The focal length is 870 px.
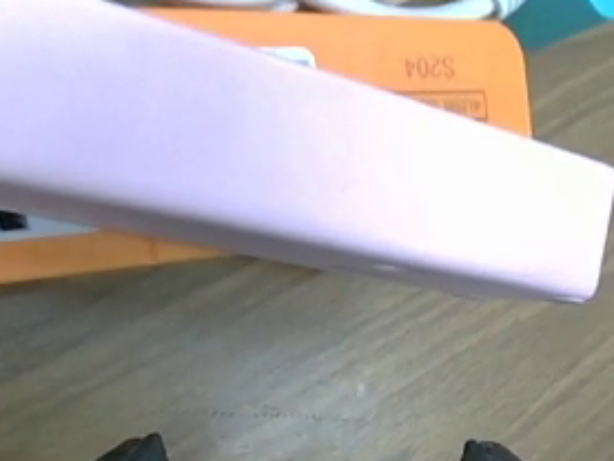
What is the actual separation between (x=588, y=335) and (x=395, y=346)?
0.074m

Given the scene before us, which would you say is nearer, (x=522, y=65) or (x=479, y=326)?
(x=522, y=65)

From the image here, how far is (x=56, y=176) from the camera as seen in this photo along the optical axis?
118 millimetres

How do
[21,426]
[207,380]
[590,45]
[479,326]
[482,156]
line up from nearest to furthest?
[482,156] → [21,426] → [207,380] → [479,326] → [590,45]

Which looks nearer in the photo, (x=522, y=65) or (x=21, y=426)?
(x=21, y=426)

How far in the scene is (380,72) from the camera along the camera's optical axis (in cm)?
19.8

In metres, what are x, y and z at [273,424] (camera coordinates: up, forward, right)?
(-0.048, 0.213, -0.008)

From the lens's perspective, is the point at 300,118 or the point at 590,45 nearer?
the point at 300,118

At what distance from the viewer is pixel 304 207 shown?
0.447 ft

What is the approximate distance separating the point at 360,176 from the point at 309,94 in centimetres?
1.5

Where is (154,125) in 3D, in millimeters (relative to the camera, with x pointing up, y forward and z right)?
(14, 124, -21)

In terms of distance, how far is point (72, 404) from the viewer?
18.9 cm

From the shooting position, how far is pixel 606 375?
0.271 m

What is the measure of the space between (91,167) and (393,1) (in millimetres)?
116

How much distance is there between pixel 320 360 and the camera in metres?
0.221

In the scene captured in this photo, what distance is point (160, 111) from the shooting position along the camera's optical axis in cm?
12.5

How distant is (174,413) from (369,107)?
0.308 feet

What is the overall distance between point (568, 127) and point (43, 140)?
0.192 m

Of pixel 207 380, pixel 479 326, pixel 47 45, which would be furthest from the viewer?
pixel 479 326

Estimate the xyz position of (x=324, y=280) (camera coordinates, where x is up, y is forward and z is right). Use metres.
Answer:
(-0.013, 0.223, 0.005)

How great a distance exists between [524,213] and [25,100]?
88mm

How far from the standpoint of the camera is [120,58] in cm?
12.3

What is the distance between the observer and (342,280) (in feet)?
0.740
